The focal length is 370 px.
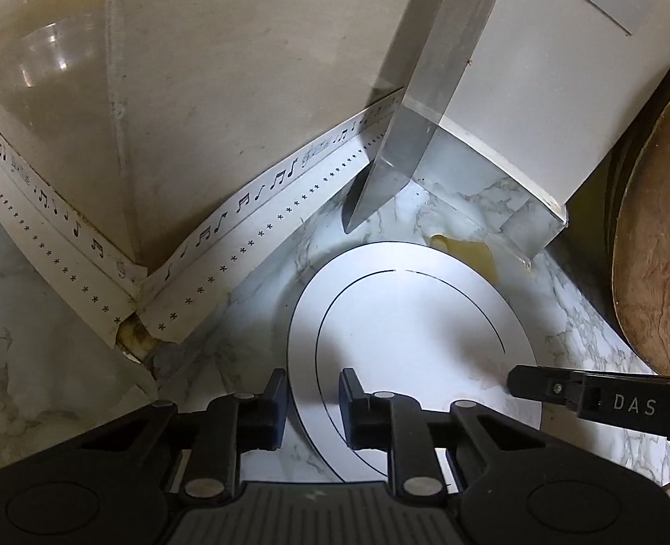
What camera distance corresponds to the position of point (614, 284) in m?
0.25

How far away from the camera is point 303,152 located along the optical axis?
0.517 ft

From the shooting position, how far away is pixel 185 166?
0.305ft

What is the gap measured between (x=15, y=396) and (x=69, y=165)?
12.2cm

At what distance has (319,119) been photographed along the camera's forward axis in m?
0.15

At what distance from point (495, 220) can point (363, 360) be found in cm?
17.5

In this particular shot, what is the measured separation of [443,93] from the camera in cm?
21.5

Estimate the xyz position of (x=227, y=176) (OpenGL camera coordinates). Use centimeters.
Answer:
(-3.5, 3.2, -11.6)

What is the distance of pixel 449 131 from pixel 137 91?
24.5 cm

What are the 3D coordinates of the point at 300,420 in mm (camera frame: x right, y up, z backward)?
(-15, -67, -158)

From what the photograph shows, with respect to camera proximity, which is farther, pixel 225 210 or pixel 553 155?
pixel 553 155

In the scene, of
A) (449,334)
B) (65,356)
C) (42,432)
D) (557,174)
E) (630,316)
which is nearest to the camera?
(42,432)

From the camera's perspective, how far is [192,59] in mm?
68

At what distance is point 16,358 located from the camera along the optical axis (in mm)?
130

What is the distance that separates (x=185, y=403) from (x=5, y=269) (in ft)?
0.44

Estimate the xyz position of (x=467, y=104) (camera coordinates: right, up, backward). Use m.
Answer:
(0.099, 0.125, -0.245)

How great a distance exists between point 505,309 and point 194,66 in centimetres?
22.5

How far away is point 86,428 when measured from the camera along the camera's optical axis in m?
0.13

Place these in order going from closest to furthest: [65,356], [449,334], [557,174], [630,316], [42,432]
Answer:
[42,432]
[65,356]
[449,334]
[557,174]
[630,316]

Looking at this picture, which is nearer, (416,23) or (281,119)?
(281,119)

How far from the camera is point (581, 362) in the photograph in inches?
9.79

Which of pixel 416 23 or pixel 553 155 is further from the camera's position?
pixel 553 155

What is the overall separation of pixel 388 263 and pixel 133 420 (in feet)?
0.56
